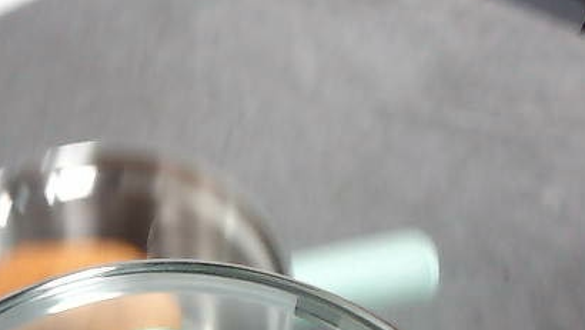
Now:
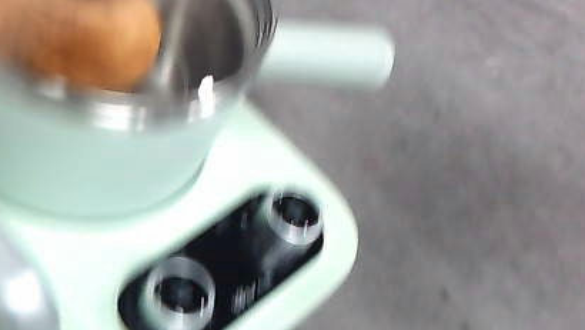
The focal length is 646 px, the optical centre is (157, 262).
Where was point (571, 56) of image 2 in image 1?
out of view
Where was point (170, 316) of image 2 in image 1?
out of view
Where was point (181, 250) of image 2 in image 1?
out of view
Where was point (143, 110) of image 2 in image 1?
out of view
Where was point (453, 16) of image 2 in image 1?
[492, 156]
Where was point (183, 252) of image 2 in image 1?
out of view
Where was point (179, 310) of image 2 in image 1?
out of view
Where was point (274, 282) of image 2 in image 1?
out of view
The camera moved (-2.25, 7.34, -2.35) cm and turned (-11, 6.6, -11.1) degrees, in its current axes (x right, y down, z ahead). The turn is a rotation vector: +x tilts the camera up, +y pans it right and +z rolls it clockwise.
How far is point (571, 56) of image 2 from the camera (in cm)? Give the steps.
In image 1: out of view, so can't triangulate
Depth by eye ≈ 59.3 cm
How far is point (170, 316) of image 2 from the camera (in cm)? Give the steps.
In image 1: out of view, so can't triangulate
Depth by eye ≈ 28.2 cm
